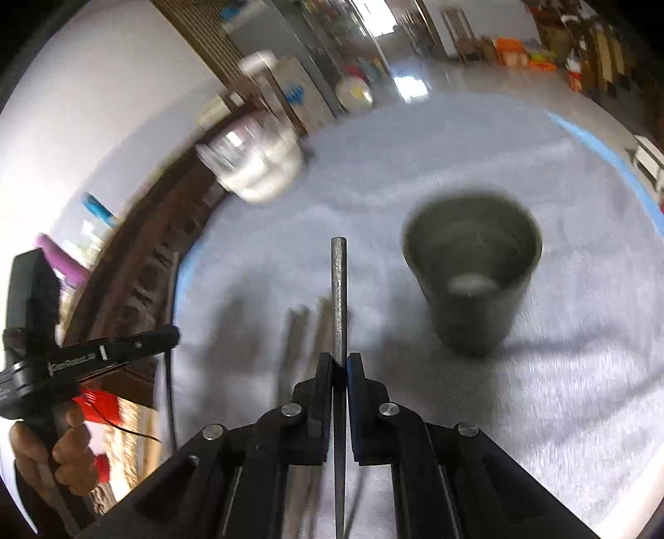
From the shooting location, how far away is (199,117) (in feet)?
4.351

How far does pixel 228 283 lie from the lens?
0.373 meters

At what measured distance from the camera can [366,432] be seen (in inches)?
2.83

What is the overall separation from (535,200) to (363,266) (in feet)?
0.702

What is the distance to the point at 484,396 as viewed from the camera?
0.151m

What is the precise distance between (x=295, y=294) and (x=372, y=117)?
47.3cm

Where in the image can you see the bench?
(560, 372)

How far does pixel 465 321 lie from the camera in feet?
0.420

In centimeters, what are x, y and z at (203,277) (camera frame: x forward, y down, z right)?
(42.6, -2.7, -24.5)

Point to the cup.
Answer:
(472, 278)

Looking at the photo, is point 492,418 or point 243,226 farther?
point 243,226

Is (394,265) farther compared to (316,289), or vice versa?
(316,289)

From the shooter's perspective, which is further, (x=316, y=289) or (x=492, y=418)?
(x=316, y=289)

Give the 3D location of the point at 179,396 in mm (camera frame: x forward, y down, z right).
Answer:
(291, 146, -221)

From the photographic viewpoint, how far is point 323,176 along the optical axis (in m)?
0.416

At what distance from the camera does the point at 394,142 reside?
1.248 feet

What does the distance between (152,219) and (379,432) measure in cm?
61.3

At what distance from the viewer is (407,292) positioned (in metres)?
0.226

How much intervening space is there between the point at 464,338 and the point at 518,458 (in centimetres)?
10.1
